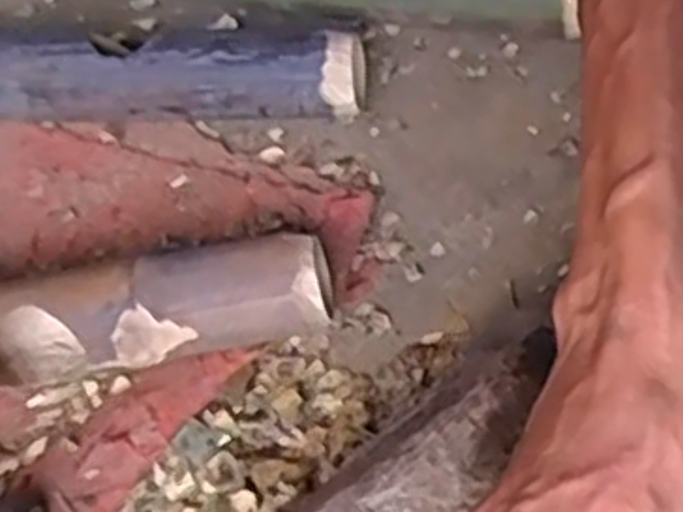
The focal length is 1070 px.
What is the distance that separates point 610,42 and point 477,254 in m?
0.237

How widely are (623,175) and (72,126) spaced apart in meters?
0.433

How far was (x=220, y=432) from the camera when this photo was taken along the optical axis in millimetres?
538

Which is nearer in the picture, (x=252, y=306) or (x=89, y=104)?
(x=252, y=306)

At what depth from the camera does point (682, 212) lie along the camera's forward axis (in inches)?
13.12

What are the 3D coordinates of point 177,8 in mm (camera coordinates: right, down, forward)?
(-112, -172, 757)

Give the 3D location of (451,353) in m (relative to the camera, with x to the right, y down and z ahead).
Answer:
(0.057, 0.050, 0.552)

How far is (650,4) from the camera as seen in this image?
354 mm

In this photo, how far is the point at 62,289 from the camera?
0.540 m

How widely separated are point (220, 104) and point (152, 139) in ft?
0.178

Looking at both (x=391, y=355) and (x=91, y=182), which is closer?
(x=391, y=355)

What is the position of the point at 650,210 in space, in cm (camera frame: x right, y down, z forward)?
(9.9, -1.4, 33.3)

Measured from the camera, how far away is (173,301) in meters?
0.532

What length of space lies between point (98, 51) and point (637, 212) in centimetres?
41.4

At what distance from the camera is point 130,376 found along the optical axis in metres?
0.562

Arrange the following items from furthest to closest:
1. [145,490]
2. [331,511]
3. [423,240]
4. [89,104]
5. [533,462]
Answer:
[89,104] > [423,240] > [145,490] > [331,511] > [533,462]

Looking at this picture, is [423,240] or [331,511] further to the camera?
[423,240]

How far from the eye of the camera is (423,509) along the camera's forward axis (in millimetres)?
430

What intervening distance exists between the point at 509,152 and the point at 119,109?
237 millimetres

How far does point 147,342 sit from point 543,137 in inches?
10.24

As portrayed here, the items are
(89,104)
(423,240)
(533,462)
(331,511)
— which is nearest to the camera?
(533,462)

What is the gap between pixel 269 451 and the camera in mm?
531

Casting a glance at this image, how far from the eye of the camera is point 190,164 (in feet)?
2.168
